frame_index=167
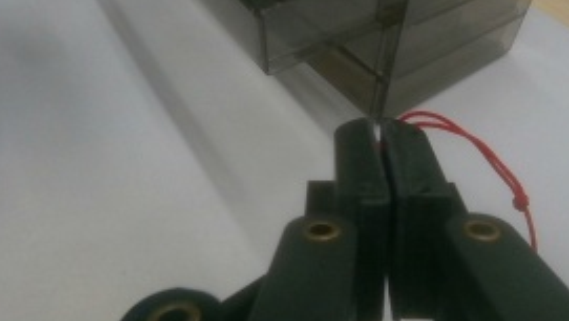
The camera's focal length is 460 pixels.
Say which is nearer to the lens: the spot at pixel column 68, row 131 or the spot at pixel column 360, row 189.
spot at pixel column 360, row 189

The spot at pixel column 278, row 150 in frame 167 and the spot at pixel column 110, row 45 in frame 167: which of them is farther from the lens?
spot at pixel column 110, row 45 in frame 167

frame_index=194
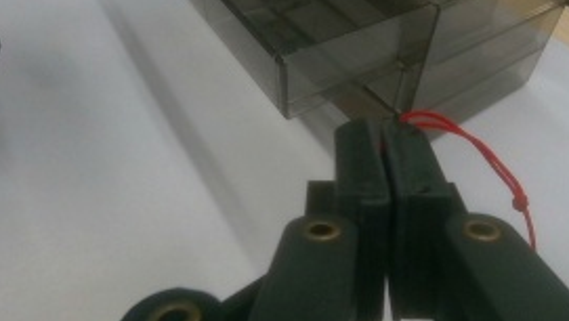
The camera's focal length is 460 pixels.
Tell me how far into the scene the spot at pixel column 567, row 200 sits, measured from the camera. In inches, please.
9.8

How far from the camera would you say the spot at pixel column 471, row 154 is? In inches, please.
10.6

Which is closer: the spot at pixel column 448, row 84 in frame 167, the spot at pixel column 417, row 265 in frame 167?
spot at pixel column 417, row 265 in frame 167

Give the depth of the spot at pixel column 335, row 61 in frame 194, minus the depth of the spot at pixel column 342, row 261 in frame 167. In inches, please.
4.8

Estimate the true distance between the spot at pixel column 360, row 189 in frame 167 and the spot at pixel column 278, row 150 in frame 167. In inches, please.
7.2

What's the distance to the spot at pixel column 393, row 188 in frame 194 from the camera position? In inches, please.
3.1

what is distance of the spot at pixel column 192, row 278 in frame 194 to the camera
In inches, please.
8.8

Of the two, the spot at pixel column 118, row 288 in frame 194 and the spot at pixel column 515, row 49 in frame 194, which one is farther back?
spot at pixel column 515, row 49 in frame 194

